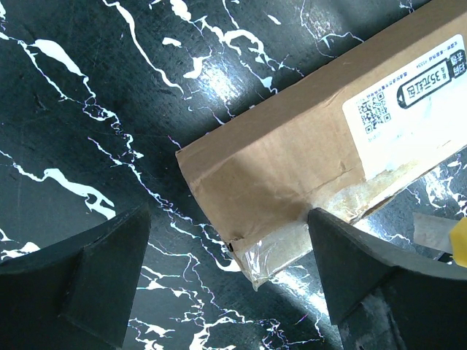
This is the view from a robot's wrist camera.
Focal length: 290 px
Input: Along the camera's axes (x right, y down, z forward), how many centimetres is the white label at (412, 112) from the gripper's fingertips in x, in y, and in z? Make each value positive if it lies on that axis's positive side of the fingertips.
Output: (9.6, -5.4, 0.0)
